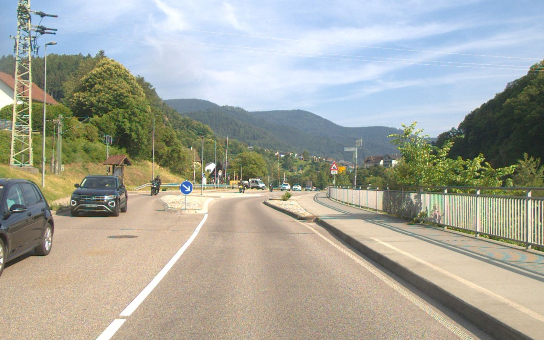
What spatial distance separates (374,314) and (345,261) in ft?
14.4

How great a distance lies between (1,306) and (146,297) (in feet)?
5.57

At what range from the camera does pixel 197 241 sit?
1372cm

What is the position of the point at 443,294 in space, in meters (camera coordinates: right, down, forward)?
(2.24, 1.55, 7.25)

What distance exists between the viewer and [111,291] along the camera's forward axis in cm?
741

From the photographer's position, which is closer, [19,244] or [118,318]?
[118,318]

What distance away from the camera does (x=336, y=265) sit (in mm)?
10170

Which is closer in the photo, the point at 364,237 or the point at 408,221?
the point at 364,237

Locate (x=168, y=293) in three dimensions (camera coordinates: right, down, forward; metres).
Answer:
(-1.39, 1.58, 7.42)

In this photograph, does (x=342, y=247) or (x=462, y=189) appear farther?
(x=462, y=189)

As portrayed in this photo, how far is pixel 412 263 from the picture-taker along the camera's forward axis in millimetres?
9296

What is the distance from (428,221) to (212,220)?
7.68m

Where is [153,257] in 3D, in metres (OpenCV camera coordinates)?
(-2.29, 1.61, 10.70)

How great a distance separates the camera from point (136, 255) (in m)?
10.9

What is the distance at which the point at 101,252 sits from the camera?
447 inches

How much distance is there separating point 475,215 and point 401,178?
6.86 m

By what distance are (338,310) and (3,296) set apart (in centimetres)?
429

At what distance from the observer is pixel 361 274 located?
9.19 m

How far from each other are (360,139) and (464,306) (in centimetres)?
2637

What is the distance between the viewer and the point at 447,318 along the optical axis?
20.4 ft

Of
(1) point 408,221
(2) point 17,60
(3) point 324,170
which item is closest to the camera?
(1) point 408,221

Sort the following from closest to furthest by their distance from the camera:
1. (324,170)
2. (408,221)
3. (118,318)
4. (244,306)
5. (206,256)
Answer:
(118,318) → (244,306) → (206,256) → (408,221) → (324,170)

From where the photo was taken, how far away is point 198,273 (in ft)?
29.6
